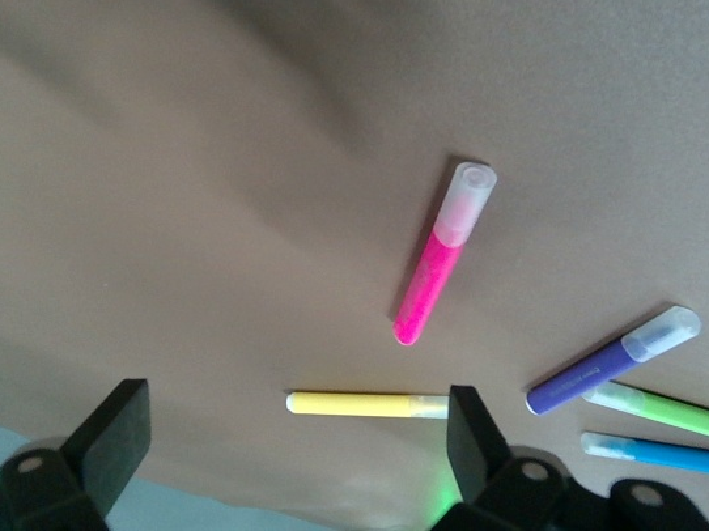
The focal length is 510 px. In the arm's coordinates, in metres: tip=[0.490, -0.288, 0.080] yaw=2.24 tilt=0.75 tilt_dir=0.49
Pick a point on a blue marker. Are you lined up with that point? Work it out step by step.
Blue marker: at (659, 457)
Going straight down, the gripper lands at: (337, 215)
Offset right in the picture: about 0.235 m
Offset up in the picture: about -0.230 m
Picture right, in the arm's axes = (cos(yaw), sin(yaw)) = (cos(2.24), sin(2.24)) = (-0.620, 0.784)
Picture up, in the arm's axes = (-sin(yaw), cos(yaw)) = (-0.784, -0.620)
Move = offset right * picture right + offset up * picture up = 0.235 * (-0.620, 0.784) + (-0.230) * (-0.784, -0.620) = (0.035, 0.327) m
Target = tip + move = (0.490, -0.288) + (0.035, 0.327) = (0.525, 0.039) m
Length of the move = sqrt(0.035^2 + 0.327^2) = 0.329 m
Lined up (within 0.02 m)? 0.329 >= 0.02, so no
